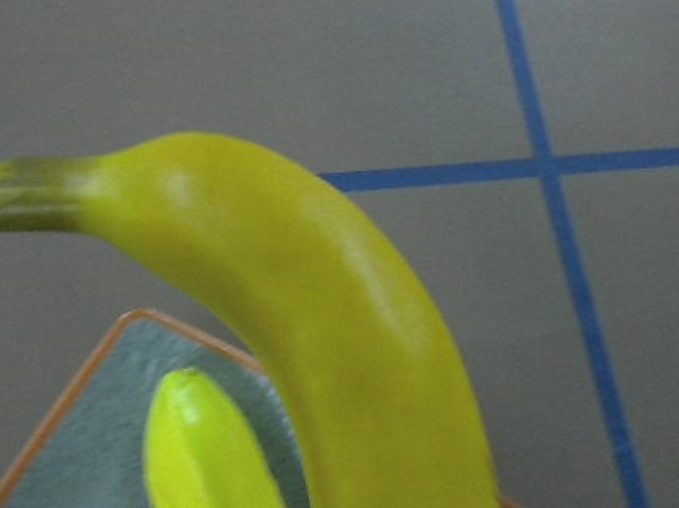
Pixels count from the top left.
For pixel column 644, row 56 and pixel column 41, row 269, how much farther from the camera is the first? Use cm.
5.4 centimetres
What is the distance between the camera and pixel column 127, row 401? Use cm.
29.6 centimetres
Guess how far pixel column 657, row 504 is from the lens. Use cm.
30.2 centimetres
Camera distance of pixel column 570, row 439? Use cm.
30.7 centimetres
